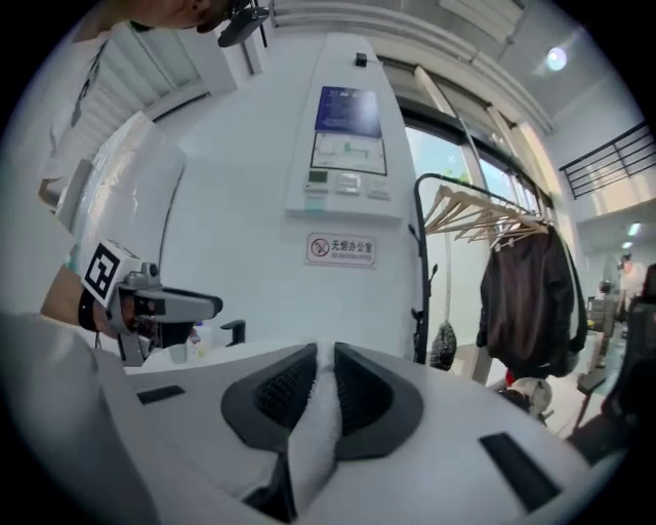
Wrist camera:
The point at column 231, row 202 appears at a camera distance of 54.7 cm.
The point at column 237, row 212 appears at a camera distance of 54.5 cm.
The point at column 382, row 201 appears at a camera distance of 51.6 cm.
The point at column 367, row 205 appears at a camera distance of 51.4 cm.
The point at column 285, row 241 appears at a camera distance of 54.4 cm.
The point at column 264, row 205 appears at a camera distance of 55.1 cm.
